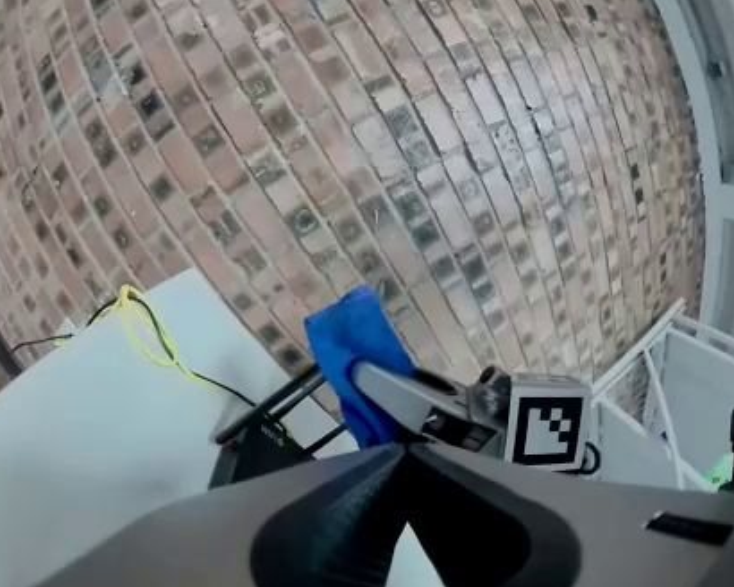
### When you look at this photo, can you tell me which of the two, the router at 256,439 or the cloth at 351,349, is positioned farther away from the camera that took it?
The router

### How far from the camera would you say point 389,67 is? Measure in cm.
42.7 cm

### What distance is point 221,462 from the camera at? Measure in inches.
10.5 in

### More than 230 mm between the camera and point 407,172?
Yep

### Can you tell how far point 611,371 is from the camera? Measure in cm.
69.8 cm

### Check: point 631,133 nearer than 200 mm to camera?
Nope

